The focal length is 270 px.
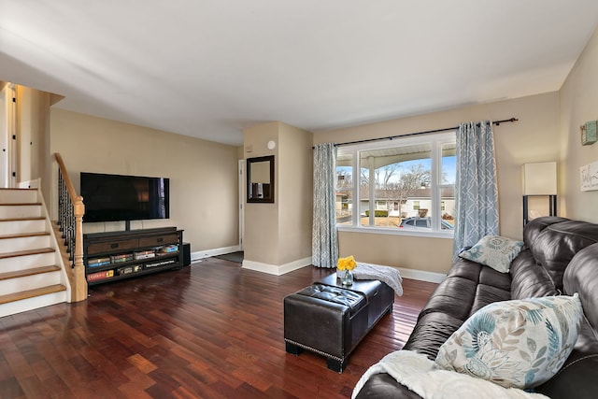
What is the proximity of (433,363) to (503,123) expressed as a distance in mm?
3688

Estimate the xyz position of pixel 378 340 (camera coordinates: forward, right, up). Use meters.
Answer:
(2.38, 0.69, -1.22)

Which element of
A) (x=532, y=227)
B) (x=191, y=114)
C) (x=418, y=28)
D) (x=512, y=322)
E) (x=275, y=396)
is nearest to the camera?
(x=512, y=322)

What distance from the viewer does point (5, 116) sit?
4.72m

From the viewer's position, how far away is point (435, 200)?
4.10m

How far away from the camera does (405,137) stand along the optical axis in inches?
168

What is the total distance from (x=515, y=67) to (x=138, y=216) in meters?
5.35

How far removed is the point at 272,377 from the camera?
1.87 m

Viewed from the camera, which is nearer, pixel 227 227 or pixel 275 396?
pixel 275 396

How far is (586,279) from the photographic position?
111cm

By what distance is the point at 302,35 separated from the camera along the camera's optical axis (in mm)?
2164

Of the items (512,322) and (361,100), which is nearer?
(512,322)

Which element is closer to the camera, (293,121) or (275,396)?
(275,396)

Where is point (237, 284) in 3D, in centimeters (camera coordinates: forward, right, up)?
(392, -87, -122)

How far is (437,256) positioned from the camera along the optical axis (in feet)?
13.2

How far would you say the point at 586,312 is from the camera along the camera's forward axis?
1.04 meters

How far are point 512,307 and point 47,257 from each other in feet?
15.3

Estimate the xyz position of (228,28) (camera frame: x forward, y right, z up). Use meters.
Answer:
(2.09, -0.54, 1.30)

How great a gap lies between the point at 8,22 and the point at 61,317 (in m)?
2.65

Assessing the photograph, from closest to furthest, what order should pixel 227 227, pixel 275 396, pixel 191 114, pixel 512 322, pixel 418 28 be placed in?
pixel 512 322, pixel 275 396, pixel 418 28, pixel 191 114, pixel 227 227

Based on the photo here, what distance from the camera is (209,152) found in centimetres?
589

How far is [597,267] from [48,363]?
3.33 m

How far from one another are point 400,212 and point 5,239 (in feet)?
17.3
